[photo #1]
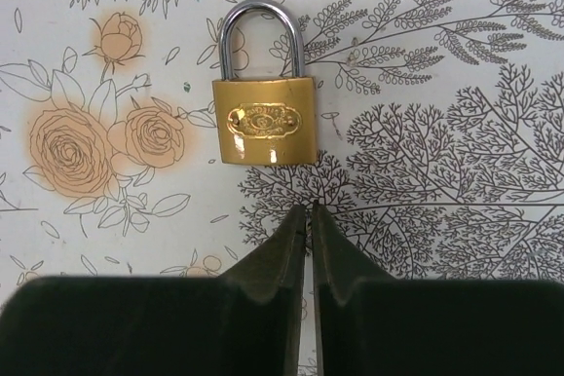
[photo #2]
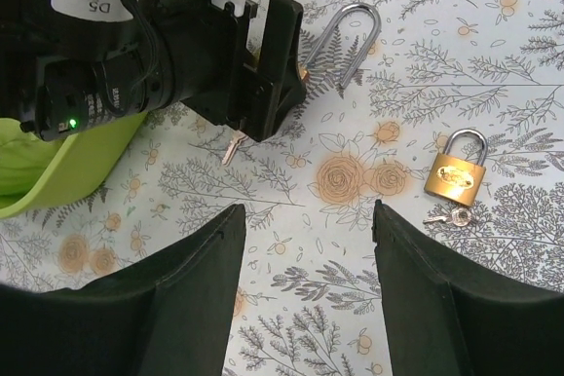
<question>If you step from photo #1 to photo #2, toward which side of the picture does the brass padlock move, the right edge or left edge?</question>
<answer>Right edge.</answer>
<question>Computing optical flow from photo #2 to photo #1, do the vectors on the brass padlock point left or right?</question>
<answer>Left.</answer>
